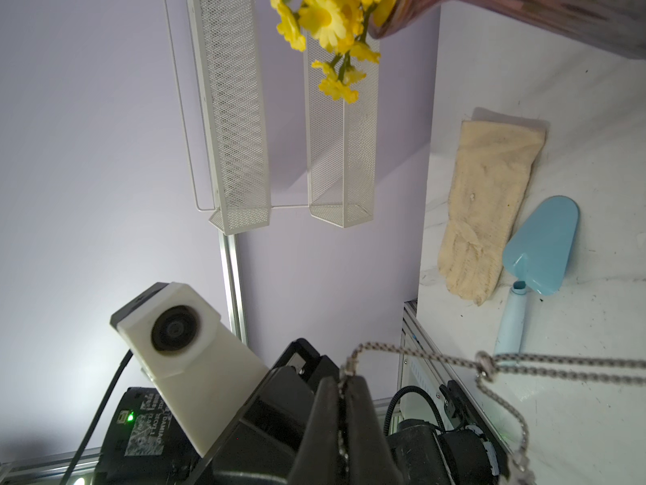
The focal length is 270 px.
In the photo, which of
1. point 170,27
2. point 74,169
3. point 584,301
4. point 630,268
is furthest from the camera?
point 74,169

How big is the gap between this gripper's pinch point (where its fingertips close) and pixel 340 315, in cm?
57.9

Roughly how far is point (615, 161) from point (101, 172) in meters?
0.686

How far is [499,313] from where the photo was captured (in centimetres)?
34.5

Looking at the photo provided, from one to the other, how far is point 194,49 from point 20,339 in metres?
0.623

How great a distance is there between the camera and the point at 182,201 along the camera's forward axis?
1.708ft

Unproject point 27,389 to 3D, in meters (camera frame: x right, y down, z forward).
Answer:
(-0.615, 0.286, 0.620)

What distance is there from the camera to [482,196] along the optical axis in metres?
0.356

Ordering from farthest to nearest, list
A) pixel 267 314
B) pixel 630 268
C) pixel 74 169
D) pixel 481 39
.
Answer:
pixel 267 314, pixel 74 169, pixel 481 39, pixel 630 268

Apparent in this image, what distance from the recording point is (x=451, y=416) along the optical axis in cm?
44.9

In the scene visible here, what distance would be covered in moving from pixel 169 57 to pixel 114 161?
0.618 feet

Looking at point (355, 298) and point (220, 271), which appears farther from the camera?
point (355, 298)

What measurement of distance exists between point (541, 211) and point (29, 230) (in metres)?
0.784

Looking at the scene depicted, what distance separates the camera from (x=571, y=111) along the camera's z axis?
23.6 centimetres

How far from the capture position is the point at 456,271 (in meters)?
0.417

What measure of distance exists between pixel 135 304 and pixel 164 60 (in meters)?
0.456

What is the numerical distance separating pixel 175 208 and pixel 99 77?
213 millimetres

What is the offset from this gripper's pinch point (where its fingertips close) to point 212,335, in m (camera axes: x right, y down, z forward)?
(-0.065, -0.003, 0.053)

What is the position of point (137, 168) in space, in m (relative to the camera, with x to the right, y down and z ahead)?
(-0.323, -0.121, 0.497)

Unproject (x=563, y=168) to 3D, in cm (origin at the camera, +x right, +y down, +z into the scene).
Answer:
(23.5, -6.7, 24.7)

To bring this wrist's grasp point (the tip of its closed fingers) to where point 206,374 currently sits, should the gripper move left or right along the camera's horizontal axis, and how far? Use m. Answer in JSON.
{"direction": "left", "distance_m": 0.068}

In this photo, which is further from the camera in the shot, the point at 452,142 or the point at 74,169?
the point at 74,169

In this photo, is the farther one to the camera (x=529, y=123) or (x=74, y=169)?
(x=74, y=169)

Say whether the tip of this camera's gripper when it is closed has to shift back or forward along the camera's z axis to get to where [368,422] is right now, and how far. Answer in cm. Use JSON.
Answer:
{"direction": "back", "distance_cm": 2.4}

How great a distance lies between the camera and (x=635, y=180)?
192 mm

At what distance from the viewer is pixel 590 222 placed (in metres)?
0.226

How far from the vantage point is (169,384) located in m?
0.136
